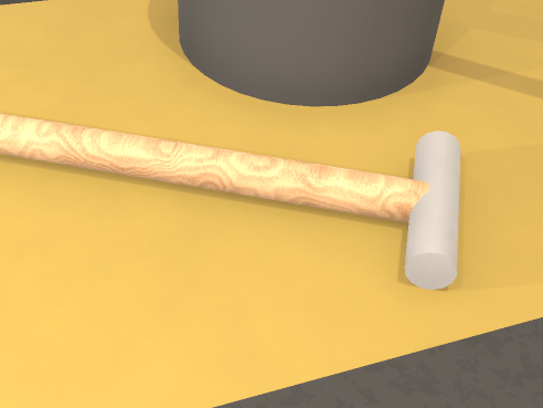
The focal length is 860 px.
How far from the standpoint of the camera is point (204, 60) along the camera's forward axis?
60.4 cm

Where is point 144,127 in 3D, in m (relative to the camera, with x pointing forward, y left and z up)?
(0.560, 0.084, 0.050)

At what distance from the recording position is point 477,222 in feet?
1.67

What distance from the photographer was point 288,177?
0.49 metres

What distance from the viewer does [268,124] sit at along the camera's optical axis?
571mm

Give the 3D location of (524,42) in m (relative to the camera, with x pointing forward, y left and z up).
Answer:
(0.673, -0.194, 0.124)

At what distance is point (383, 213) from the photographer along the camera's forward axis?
1.620ft

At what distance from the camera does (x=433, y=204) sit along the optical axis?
1.569 ft

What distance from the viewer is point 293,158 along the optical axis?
54.5 centimetres

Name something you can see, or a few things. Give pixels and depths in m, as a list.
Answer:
- hammer [233, 174]: 0.497 m

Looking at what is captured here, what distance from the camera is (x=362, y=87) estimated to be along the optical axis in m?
0.59
